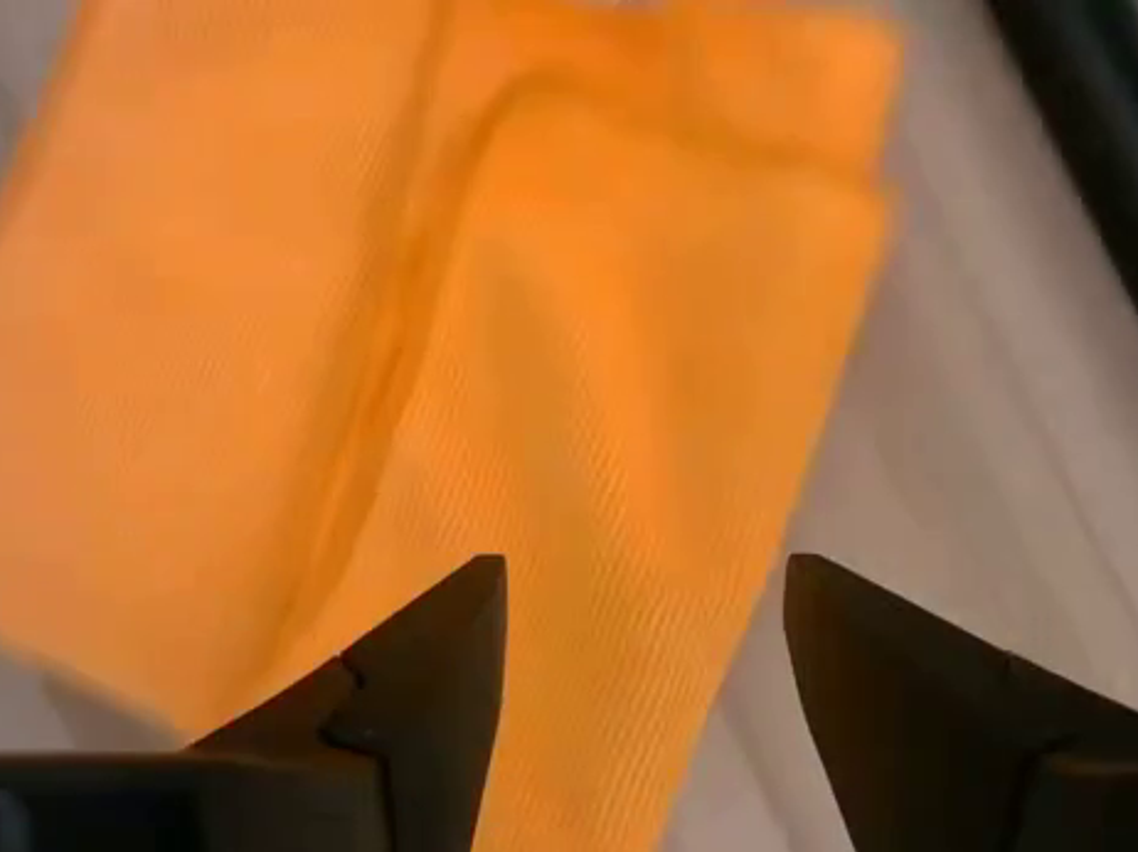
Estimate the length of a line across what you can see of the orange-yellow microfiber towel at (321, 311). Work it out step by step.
Physical size: about 18.6 cm
Edges: (7, 186), (792, 499)
Apparent size = sqrt((792 - 7)^2 + (499 - 186)^2) = 845 px
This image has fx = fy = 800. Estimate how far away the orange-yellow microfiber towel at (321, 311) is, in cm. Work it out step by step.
Depth = focal length * physical size / apparent size = 800 * 18.6 / 845 = 17.6 cm
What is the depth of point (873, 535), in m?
0.19
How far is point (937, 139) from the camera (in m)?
0.19
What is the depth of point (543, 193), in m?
0.17
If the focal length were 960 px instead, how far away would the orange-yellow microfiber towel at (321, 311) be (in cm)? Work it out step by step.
Depth = focal length * physical size / apparent size = 960 * 18.6 / 845 = 21.1 cm
